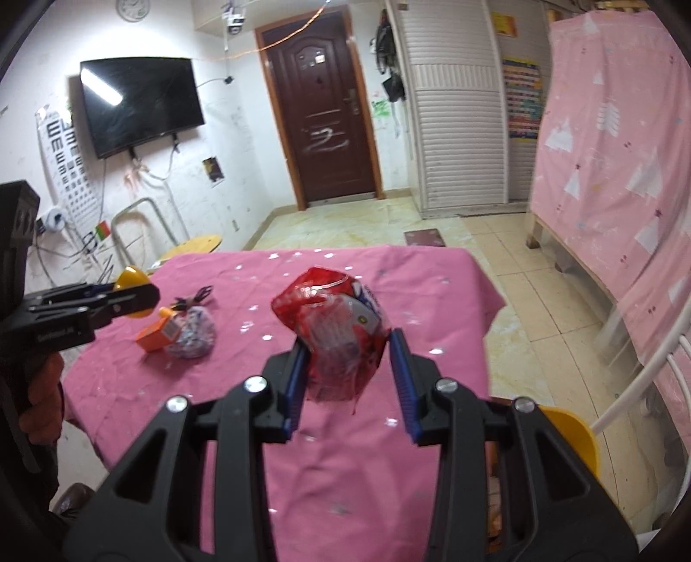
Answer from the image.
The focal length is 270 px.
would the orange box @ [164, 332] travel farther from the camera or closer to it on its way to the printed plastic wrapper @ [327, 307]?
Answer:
closer
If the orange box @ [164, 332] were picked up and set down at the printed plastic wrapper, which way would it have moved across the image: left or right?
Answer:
right
